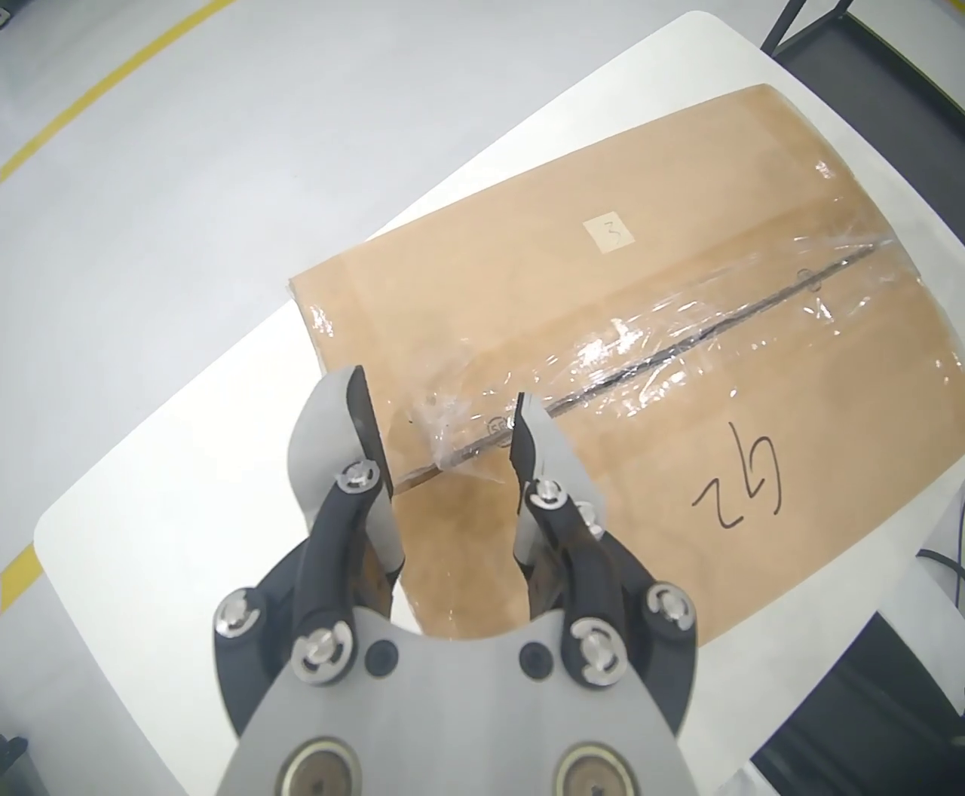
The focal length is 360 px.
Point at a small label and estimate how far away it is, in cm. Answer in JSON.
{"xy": [611, 233], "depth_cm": 17.7}
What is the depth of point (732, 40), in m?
0.392
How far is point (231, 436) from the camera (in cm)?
33.0
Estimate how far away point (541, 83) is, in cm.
112.0
